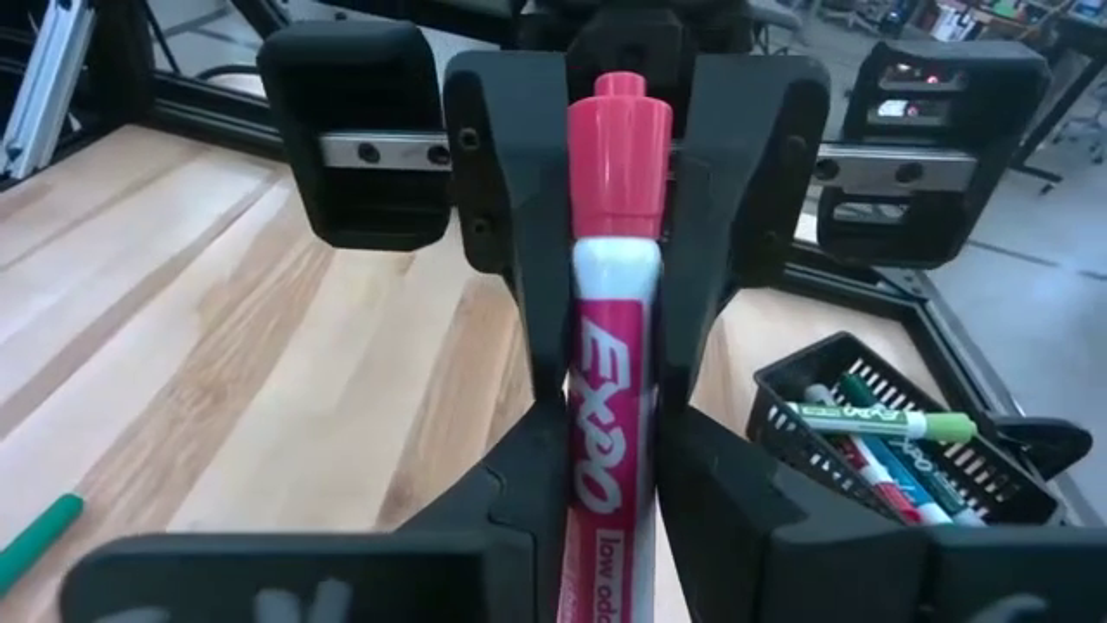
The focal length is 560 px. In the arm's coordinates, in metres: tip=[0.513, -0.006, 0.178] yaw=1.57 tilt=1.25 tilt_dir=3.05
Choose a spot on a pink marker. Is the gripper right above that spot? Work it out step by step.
Pink marker: at (620, 122)
Spot straight below the gripper: (609, 410)
Error right in the picture: about -0.013 m
Error up in the picture: about 0.020 m
Picture right, in the arm's axes = (cos(yaw), sin(yaw)) = (cos(1.57), sin(1.57)) = (0.001, 1.000)
Picture up, in the arm's axes = (-sin(yaw), cos(yaw)) = (-1.000, 0.001)
Move = error right * picture right + error up * picture up = -0.013 * (0.001, 1.000) + 0.020 * (-1.000, 0.001) = (-0.020, -0.013) m
Goal = tip + move = (0.513, -0.006) + (-0.020, -0.013) = (0.493, -0.019) m
Length of the move = sqrt((-0.020)^2 + (-0.013)^2) = 0.024 m
Lined up (within 0.02 m)? 0.024 >= 0.02, so no
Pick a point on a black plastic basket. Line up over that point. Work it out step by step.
Black plastic basket: at (1000, 490)
Spot straight below the gripper: (609, 410)
Error right in the picture: about 0.308 m
Error up in the picture: about 0.120 m, ignoring height (the point only appears below the landing spot because of the viewpoint)
Picture right, in the arm's axes = (cos(yaw), sin(yaw)) = (cos(1.57), sin(1.57)) = (0.001, 1.000)
Picture up, in the arm's axes = (-sin(yaw), cos(yaw)) = (-1.000, 0.001)
Move = error right * picture right + error up * picture up = 0.308 * (0.001, 1.000) + 0.120 * (-1.000, 0.001) = (-0.120, 0.308) m
Goal = tip + move = (0.513, -0.006) + (-0.120, 0.308) = (0.393, 0.302) m
Length of the move = sqrt((-0.120)^2 + 0.308^2) = 0.331 m
Lined up already (within 0.02 m)? 0.331 >= 0.02, so no
